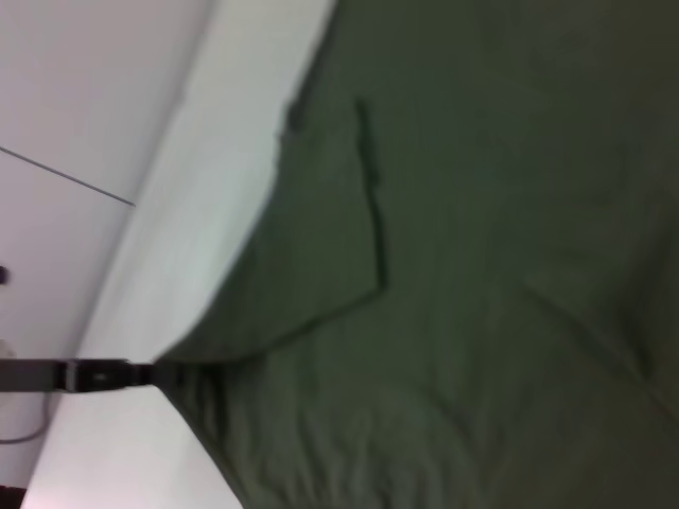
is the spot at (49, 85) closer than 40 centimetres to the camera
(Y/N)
N.
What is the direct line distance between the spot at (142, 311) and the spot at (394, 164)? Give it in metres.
0.399 metres.
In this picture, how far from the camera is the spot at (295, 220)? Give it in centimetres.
51.7 centimetres.
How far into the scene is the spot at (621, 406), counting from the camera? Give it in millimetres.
264 millimetres.
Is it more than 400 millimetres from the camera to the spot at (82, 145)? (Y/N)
Y.
